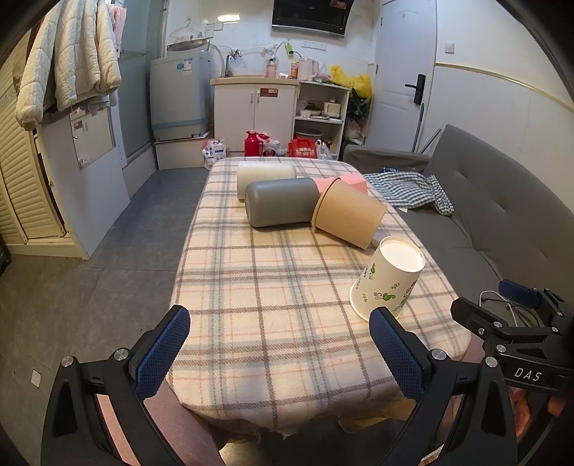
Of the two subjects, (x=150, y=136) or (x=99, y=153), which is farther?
(x=150, y=136)

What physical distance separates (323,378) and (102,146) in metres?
1.524

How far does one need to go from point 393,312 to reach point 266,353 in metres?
0.141

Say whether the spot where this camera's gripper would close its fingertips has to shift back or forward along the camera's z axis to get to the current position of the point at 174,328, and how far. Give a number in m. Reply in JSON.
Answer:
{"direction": "back", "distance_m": 0.044}

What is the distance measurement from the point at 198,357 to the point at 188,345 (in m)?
0.017

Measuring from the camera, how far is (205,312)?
8.72 inches

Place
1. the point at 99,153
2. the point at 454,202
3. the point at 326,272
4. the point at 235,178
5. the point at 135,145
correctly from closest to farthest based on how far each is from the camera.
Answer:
the point at 326,272 → the point at 235,178 → the point at 454,202 → the point at 99,153 → the point at 135,145

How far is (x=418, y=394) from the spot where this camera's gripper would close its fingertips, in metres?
0.094

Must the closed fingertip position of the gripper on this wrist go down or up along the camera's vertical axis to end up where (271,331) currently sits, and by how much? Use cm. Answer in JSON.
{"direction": "down", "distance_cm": 5.2}

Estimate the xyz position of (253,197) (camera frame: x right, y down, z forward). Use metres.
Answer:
(-0.035, -0.066, 0.299)

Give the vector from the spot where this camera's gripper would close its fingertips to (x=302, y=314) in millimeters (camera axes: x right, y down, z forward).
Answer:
(26, 40, 100)

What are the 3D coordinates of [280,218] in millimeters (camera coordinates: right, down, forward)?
(3, -39, 321)

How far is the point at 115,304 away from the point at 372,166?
1432 mm

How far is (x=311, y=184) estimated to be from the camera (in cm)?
31.9

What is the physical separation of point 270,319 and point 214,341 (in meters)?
0.063

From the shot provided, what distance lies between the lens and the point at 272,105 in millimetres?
1617

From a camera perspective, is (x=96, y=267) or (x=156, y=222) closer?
(x=96, y=267)

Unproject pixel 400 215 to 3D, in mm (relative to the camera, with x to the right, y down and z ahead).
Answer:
(504, -125, 809)

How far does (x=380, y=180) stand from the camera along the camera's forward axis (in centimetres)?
98.0

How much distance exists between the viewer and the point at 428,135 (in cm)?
108.9

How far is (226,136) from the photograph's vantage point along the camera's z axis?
5.787ft

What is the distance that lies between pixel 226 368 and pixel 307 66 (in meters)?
2.178

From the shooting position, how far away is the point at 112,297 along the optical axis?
2.461ft

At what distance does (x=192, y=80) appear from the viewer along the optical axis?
1.302 metres

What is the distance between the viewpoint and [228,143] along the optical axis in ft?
5.933

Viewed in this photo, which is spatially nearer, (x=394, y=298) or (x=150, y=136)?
(x=394, y=298)

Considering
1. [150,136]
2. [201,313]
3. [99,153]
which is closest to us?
[201,313]
